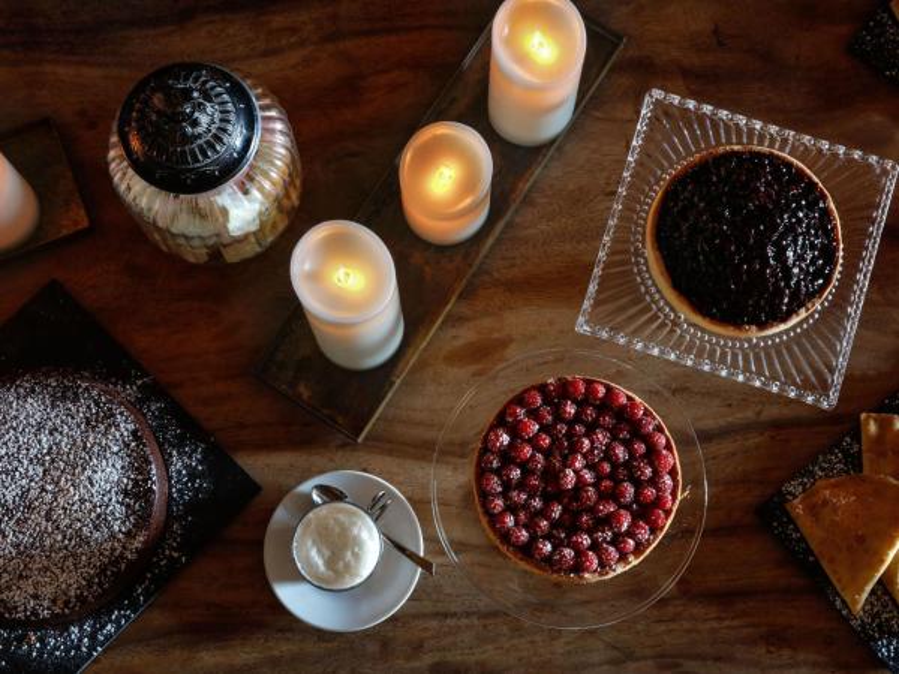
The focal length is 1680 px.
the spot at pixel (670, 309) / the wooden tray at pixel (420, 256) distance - 0.8 ft
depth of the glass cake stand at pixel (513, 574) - 5.1 ft
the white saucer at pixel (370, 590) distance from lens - 5.1 ft
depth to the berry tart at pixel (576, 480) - 5.0 ft
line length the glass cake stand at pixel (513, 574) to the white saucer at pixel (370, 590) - 0.4 ft
